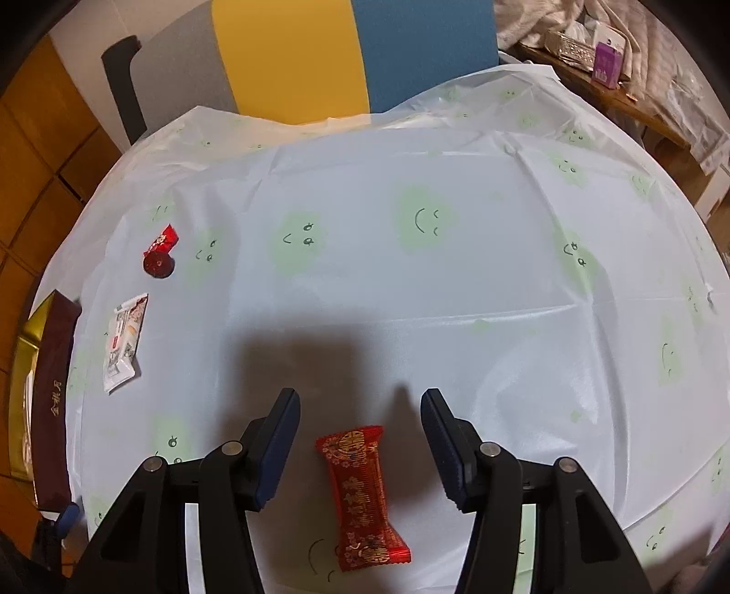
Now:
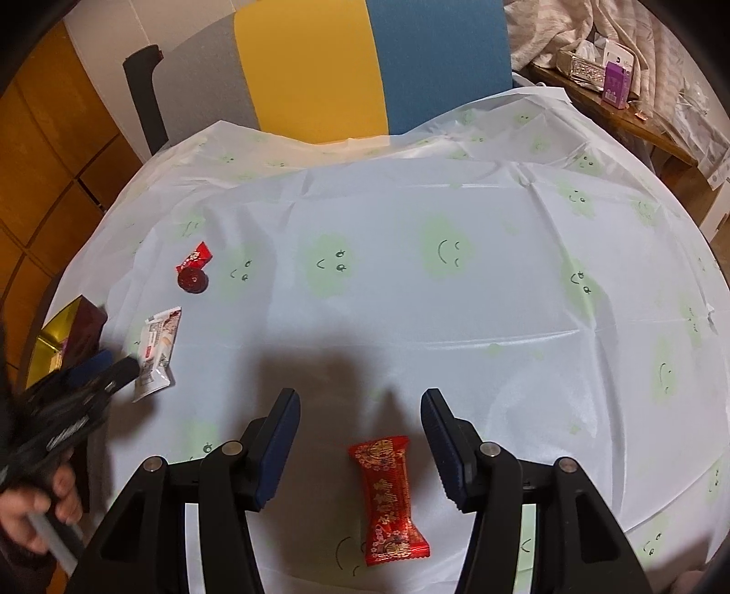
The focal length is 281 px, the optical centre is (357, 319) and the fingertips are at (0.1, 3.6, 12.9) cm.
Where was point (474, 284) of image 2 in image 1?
[456, 255]
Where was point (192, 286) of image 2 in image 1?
[157, 271]
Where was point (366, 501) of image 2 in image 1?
[335, 501]
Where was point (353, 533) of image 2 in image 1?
[326, 536]
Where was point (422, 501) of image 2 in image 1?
[400, 502]
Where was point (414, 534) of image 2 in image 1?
[391, 538]
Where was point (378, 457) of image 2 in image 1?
[346, 452]
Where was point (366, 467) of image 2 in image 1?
[334, 463]
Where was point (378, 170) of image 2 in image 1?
[352, 141]
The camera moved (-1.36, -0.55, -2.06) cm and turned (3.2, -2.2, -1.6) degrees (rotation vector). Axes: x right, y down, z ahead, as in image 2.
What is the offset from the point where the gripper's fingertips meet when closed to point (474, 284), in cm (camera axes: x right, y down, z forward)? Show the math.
Same point in image 1: (456, 255)
Lens distortion: too large to triangulate
Depth ~ 20.1 cm
Right of the camera ~ 8.9 cm
Down from the camera ~ -2.6 cm
Offset = (right, down, depth) - fingertips = (8.9, -2.6, 20.1) - (0.1, 3.6, 12.9) = (8.8, -6.2, 7.2) cm
Between the fingers? no
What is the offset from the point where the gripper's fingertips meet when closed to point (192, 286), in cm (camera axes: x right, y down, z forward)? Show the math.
Same point in image 1: (157, 271)
Lens distortion: too large to triangulate
Depth ~ 23.8 cm
Right of the camera ~ -16.1 cm
Down from the camera ~ -3.1 cm
Offset = (right, down, depth) - fingertips = (-16.1, -3.1, 23.8) - (0.1, 3.6, 12.9) = (-16.2, -6.7, 10.9) cm
Between the fingers? no
